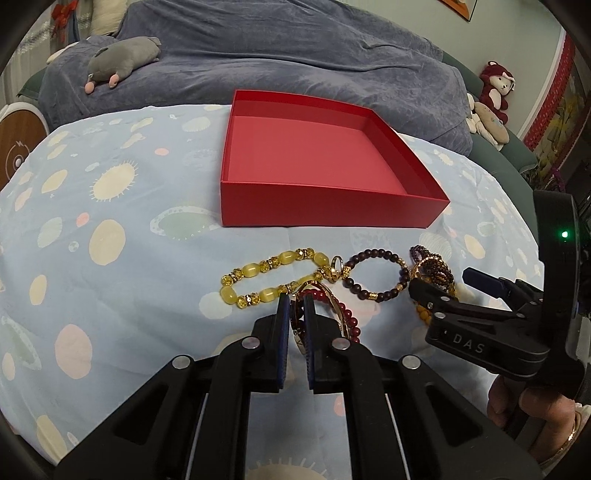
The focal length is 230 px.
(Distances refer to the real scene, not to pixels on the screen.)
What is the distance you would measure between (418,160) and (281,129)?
0.671ft

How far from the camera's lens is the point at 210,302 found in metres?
0.15

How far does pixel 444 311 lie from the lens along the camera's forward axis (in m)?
0.12

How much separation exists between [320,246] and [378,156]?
21.8cm

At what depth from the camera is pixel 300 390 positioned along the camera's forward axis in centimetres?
12.7

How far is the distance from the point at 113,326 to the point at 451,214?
424 mm

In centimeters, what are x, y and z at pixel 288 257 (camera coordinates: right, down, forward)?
(-0.6, 1.4, 18.1)

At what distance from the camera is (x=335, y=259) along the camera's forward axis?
0.18m

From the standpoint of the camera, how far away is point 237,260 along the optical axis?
176 millimetres

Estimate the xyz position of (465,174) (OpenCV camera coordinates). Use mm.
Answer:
(407, -158, 418)

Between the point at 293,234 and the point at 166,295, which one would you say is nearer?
the point at 166,295

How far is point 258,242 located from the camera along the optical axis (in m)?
0.19

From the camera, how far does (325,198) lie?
182mm

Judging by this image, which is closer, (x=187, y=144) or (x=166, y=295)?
(x=166, y=295)

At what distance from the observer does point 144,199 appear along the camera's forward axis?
19.0 cm

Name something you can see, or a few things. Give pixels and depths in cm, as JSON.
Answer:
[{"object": "empty red box", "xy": [318, 207], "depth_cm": 19.0}]

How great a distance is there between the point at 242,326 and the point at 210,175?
0.16 metres

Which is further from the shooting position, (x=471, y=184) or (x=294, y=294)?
(x=471, y=184)
